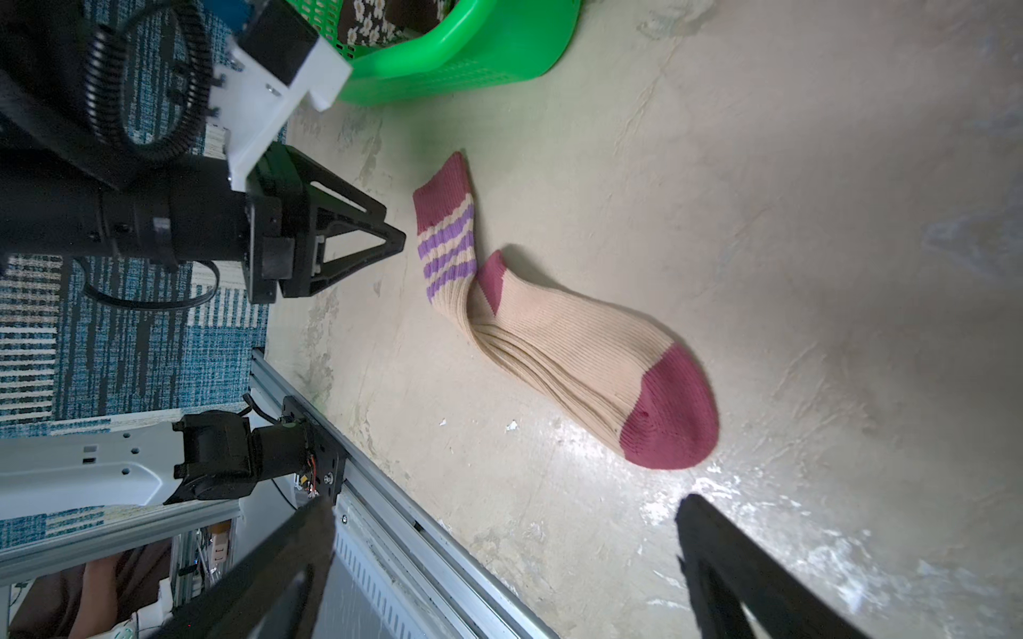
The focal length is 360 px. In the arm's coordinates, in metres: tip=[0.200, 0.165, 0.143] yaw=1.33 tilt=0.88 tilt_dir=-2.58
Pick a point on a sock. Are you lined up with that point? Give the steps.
Sock: pixel (623, 378)
Where the gripper would land if it went straight down: (668, 439)
Offset right in the image ≈ -0.025 m
Offset up in the image ≈ 0.029 m
Image right, in the arm's axes = (cos(yaw), sin(yaw)) = (cos(1.33), sin(1.33)) = (0.238, 0.971)
Image up, in the arm's axes = (-sin(yaw), cos(yaw)) = (-0.971, 0.238)
Move = offset right · image right + offset up · image up = -0.025 · (0.238, 0.971) + 0.029 · (-0.971, 0.238) = (-0.034, -0.017) m
New position = tip + move = (0.200, 0.165) + (-0.034, -0.017) = (0.166, 0.148) m
Length of the move = √((-0.034)² + (-0.017)²) = 0.038 m
Lined up (within 0.02 m)? 0.038 ≥ 0.02, so no
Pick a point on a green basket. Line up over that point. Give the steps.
Green basket: pixel (498, 41)
Where the gripper would land if it went straight down: (668, 439)
Offset right in the image ≈ -0.066 m
Offset up in the image ≈ 0.211 m
Image right, in the arm's axes = (cos(yaw), sin(yaw)) = (cos(1.33), sin(1.33)) = (0.238, 0.971)
Image up, in the arm's axes = (-sin(yaw), cos(yaw)) = (-0.971, 0.238)
Move = offset right · image right + offset up · image up = -0.066 · (0.238, 0.971) + 0.211 · (-0.971, 0.238) = (-0.221, -0.014) m
New position = tip + move = (0.200, 0.165) + (-0.221, -0.014) = (-0.021, 0.151) m
Length of the move = √((-0.221)² + (-0.014)²) = 0.221 m
Lined up before the move (within 0.02 m)? 0.221 ≥ 0.02, so no
